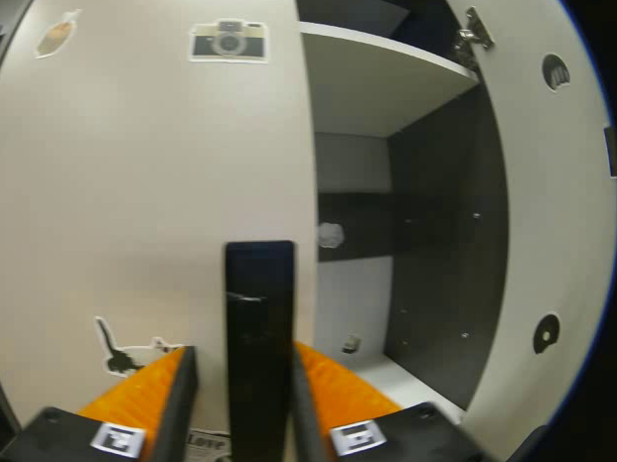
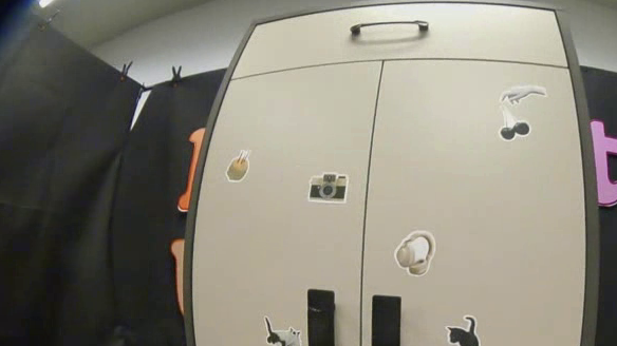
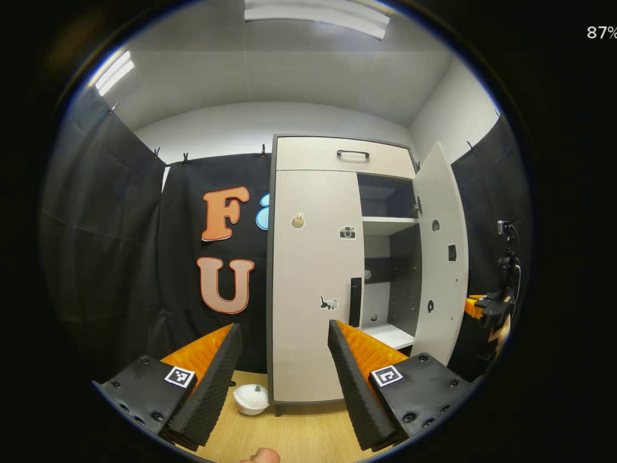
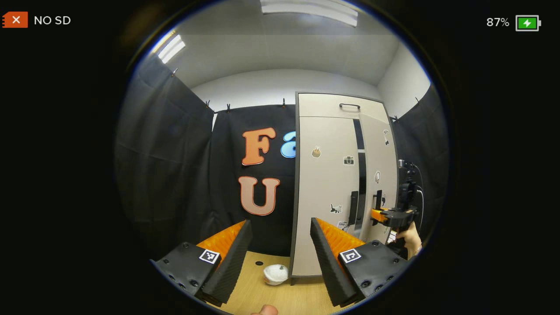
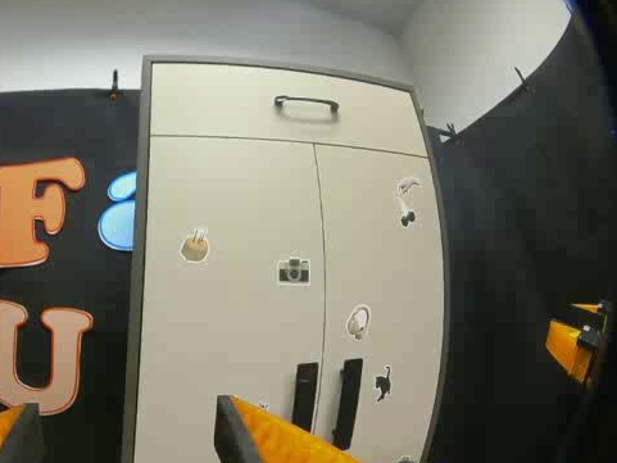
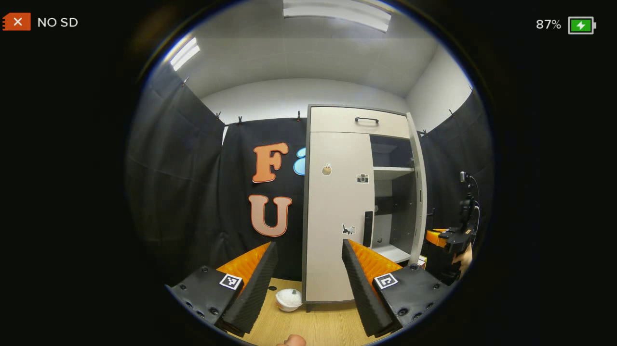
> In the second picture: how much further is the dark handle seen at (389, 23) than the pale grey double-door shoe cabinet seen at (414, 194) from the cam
about 12.4 cm
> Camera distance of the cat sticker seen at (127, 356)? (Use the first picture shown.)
about 13.1 cm
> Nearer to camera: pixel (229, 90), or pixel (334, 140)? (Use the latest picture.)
pixel (334, 140)
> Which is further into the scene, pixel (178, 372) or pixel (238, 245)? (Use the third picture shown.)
pixel (238, 245)
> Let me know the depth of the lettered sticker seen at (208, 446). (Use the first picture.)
about 14.2 cm
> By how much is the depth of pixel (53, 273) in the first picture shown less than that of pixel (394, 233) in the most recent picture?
56.1 cm
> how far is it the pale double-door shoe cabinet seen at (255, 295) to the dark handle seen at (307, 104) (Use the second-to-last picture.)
about 33.2 cm
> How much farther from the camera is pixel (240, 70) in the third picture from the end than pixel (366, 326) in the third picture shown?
137.4 cm
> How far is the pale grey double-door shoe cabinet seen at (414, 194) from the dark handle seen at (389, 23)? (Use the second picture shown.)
about 34.1 cm
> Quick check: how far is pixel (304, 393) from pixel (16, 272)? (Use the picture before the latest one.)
about 82.0 cm
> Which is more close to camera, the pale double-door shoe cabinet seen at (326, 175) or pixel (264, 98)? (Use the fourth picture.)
the pale double-door shoe cabinet seen at (326, 175)
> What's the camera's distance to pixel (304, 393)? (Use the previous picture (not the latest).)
about 46.1 cm
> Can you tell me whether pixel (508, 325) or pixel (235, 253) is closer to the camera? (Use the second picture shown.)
pixel (508, 325)
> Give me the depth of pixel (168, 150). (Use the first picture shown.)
about 13.7 cm
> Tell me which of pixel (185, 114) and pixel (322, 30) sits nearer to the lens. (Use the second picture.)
pixel (322, 30)
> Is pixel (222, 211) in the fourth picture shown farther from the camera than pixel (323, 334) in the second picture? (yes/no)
yes
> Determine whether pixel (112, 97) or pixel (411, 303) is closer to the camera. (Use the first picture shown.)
pixel (112, 97)
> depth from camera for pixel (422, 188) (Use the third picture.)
about 56.1 cm
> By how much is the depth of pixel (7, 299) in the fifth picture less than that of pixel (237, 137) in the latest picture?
44.4 cm
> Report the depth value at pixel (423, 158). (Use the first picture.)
about 41.2 cm
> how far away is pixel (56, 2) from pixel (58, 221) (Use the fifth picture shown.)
about 183.1 cm
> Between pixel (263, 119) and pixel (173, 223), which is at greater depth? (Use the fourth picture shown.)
pixel (263, 119)
